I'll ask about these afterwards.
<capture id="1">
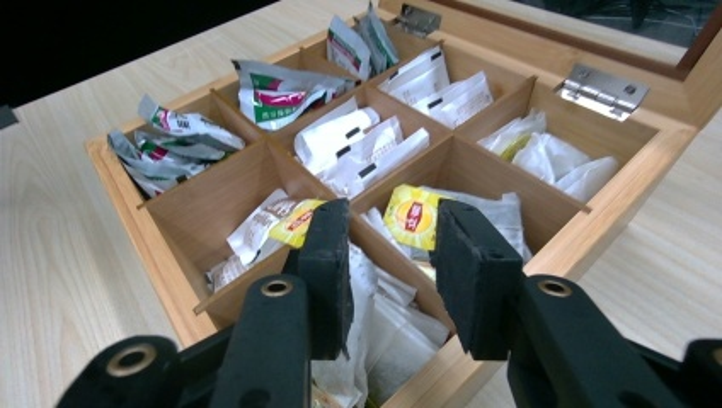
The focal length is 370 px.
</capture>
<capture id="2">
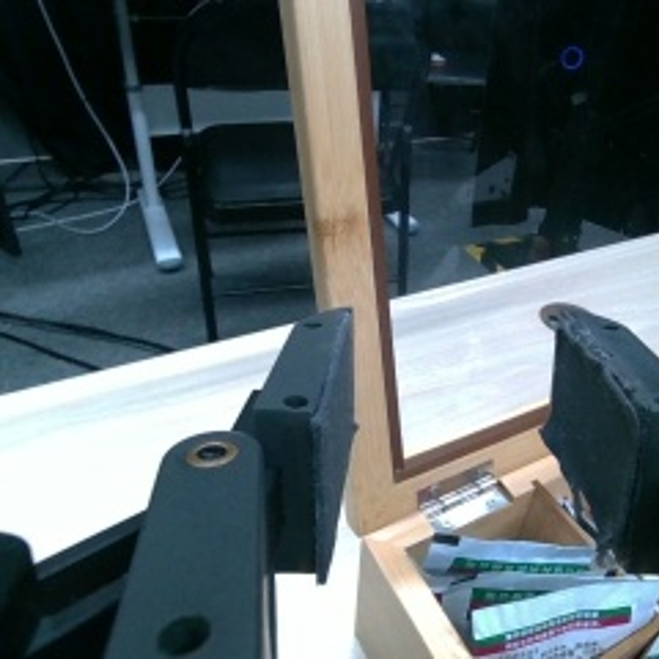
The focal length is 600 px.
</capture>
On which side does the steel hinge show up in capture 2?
right
